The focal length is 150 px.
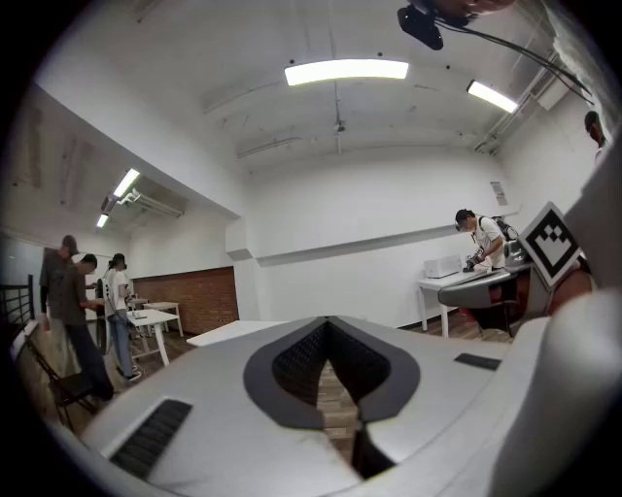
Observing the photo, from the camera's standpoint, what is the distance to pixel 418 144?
198.2cm

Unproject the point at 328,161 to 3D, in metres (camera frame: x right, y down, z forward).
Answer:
(0.194, -1.388, 2.188)

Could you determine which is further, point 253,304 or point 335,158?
point 335,158

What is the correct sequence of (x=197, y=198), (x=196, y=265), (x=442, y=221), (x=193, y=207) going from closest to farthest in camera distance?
(x=197, y=198) < (x=442, y=221) < (x=196, y=265) < (x=193, y=207)

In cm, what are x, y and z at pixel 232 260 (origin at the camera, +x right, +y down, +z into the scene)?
(-136.2, 22.9, 220.8)

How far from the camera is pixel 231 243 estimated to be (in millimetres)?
2017

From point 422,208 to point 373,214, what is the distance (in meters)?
0.79

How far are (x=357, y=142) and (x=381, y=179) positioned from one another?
2.367 feet

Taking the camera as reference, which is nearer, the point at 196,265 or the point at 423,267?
the point at 423,267

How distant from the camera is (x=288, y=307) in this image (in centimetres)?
205.8

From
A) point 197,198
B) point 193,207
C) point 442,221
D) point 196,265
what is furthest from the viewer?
point 193,207

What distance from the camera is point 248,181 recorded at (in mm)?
2290

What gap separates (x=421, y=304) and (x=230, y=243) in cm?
293.0

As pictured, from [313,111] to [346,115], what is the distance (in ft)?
1.45

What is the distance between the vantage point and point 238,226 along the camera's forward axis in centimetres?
204.9

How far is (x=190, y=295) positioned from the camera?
2.30 metres

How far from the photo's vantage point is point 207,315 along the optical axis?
2.18m

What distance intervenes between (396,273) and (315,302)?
4.025 feet

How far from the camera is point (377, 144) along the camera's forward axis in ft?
6.71

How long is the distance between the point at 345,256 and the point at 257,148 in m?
2.12

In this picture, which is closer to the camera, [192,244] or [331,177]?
[331,177]

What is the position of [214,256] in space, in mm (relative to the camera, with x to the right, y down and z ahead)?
(-1786, 178, 2275)

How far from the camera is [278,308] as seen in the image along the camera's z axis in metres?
2.07
